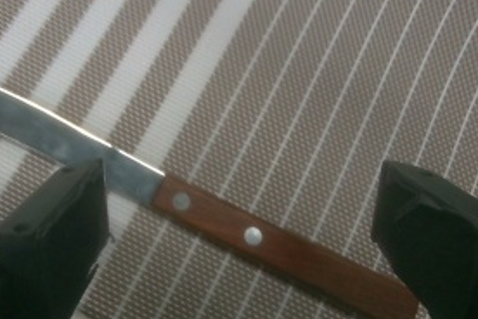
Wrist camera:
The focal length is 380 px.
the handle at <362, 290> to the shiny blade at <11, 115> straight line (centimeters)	14.7
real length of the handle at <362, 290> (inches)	4.1
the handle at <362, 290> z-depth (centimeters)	13.7
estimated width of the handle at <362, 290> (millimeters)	16
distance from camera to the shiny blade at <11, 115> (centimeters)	14.4
